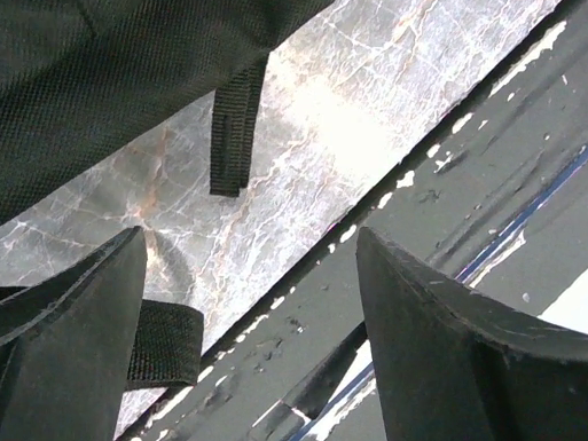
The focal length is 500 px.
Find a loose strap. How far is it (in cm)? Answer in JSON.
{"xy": [234, 132], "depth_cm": 17.9}
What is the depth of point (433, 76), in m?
0.199
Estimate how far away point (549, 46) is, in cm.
21.0
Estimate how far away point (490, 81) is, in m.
0.208
